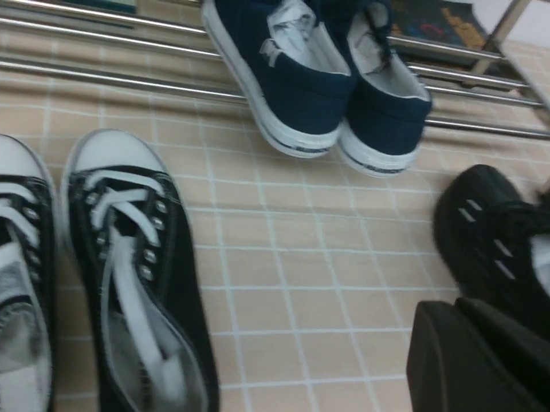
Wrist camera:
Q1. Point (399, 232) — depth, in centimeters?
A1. 50.7 cm

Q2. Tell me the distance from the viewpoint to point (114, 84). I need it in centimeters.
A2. 48.6 cm

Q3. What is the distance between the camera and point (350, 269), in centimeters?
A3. 45.6 cm

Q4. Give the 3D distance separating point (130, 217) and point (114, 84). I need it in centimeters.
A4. 20.5 cm

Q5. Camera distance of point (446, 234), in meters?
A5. 0.499 m

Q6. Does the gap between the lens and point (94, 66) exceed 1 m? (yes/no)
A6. No

